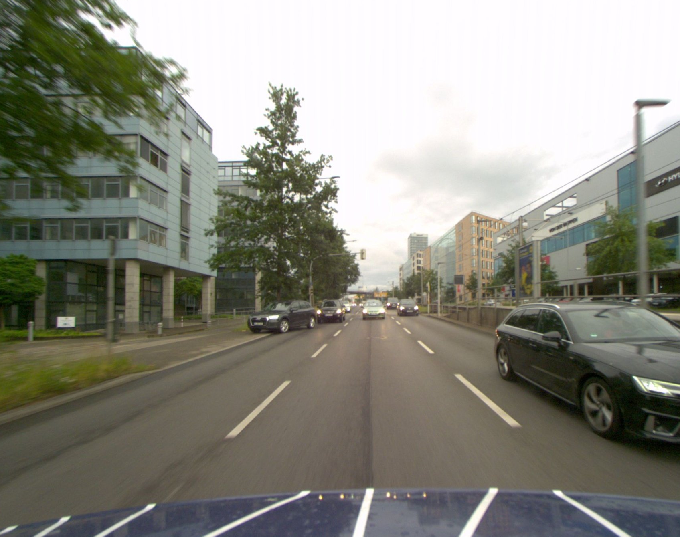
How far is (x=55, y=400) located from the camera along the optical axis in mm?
6139

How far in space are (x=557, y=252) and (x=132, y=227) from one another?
66.1 meters

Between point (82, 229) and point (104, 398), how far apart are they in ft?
116

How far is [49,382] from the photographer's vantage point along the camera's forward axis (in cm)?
633

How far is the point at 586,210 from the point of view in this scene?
56864mm

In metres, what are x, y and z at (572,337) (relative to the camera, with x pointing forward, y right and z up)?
(5.93, 4.06, -1.19)

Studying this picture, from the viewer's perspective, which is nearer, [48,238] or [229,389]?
[229,389]

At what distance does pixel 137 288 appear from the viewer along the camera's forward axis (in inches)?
1230

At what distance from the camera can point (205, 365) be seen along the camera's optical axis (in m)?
10.1

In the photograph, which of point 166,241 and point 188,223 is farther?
point 188,223

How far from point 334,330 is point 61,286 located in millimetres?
25397

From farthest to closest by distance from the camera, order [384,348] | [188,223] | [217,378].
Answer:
[188,223]
[384,348]
[217,378]

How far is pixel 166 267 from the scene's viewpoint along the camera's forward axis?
1426 inches

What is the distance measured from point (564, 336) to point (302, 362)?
6.57m

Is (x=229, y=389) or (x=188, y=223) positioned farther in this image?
(x=188, y=223)

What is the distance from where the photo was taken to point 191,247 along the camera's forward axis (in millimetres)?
38810

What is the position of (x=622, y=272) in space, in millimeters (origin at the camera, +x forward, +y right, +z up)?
(35214, 29106, -384)

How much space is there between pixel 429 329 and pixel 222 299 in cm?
4929

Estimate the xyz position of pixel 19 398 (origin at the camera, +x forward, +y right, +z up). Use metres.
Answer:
(5.69, -4.73, -1.97)

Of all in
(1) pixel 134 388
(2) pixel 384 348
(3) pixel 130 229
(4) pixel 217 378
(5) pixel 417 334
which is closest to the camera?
(1) pixel 134 388

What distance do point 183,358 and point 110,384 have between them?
12.4 ft

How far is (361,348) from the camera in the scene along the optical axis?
12.5 m

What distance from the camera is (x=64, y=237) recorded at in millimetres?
35340
